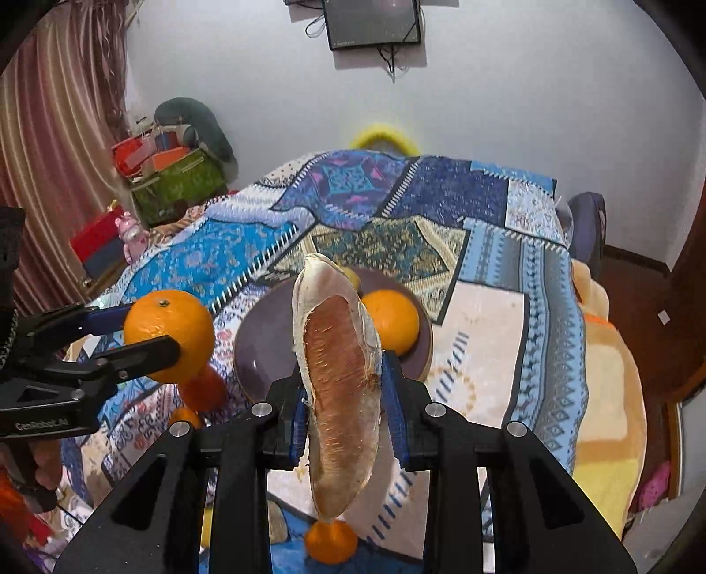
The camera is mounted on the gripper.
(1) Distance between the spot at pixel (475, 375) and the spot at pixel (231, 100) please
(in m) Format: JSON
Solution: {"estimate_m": 1.654}
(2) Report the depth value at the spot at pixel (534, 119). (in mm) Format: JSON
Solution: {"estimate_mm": 814}
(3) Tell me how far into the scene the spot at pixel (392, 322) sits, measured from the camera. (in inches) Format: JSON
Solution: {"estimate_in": 8.8}
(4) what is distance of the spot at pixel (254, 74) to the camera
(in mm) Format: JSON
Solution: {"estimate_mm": 1017}
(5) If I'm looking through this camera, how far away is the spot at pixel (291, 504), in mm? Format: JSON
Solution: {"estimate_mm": 162}
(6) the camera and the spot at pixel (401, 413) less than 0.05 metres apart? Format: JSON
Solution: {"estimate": false}
